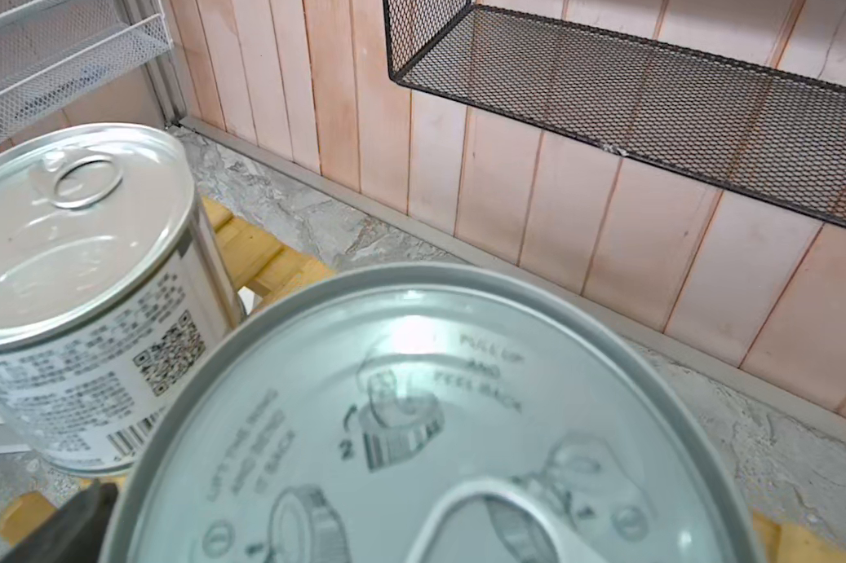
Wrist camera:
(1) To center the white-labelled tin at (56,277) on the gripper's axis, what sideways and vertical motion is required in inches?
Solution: 3.1 inches to the left and 0.5 inches up.
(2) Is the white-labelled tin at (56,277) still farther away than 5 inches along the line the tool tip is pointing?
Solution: No.
